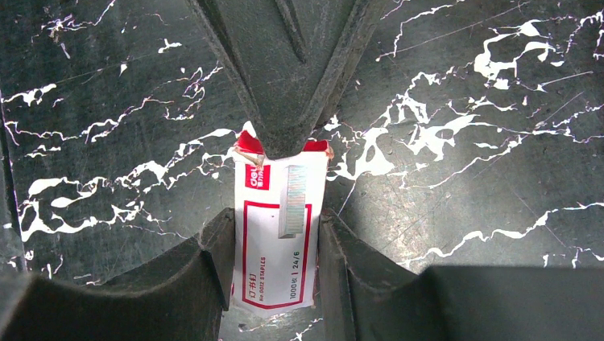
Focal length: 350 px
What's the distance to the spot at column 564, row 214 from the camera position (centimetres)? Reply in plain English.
Depth: 19 cm.
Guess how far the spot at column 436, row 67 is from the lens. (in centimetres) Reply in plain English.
About 20 cm from the camera.
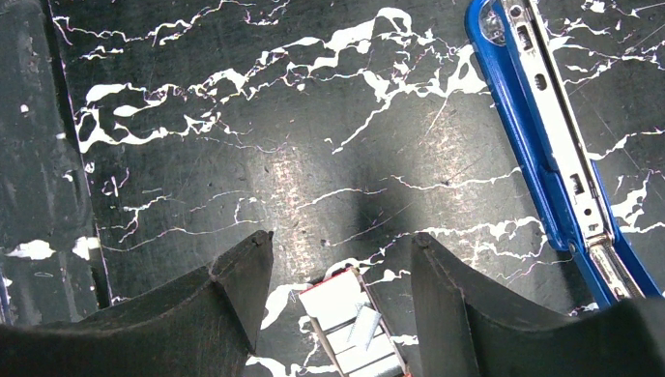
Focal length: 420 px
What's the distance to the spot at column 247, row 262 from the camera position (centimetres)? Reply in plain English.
Depth: 12 cm.
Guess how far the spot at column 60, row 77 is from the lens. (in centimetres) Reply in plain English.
About 27 cm from the camera.
